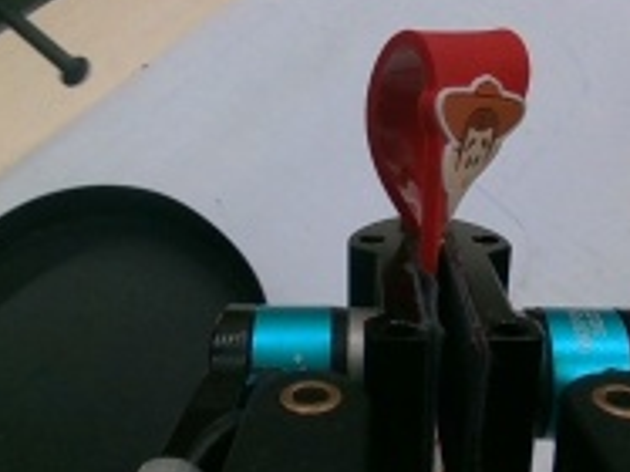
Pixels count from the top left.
Q1. Please estimate how far the surface at x=601, y=443 lies from the surface at x=291, y=214. Report lengths in millimetres.
A1. Somewhere around 333mm.

Q2. Could you check which is nearer to the camera, the surface at x=601, y=443 or the surface at x=291, y=214?
A2. I'd say the surface at x=601, y=443.

Q3. Depth check: which is nearer the camera, the surface at x=567, y=362 or the surface at x=459, y=21?
A3. The surface at x=567, y=362 is closer.

Q4. How far is the surface at x=106, y=450 from where the picture was taken (millimetres)?
A4. 331mm from the camera.

Q5. How far is the surface at x=584, y=123 from where the picture was taken (millimetres)?
A5. Estimated at 447mm.

Q6. Checking: how far is the surface at x=459, y=21 from the surface at x=584, y=123 (millimetres)?
A6. It comes to 103mm.

Q7. Using depth, how far is the surface at x=106, y=450 from the surface at x=338, y=96 (millimetres)?
A7. About 232mm.

Q8. From this vantage point, how far off is the surface at x=338, y=96 (millimetres)?
A8. About 432mm from the camera.

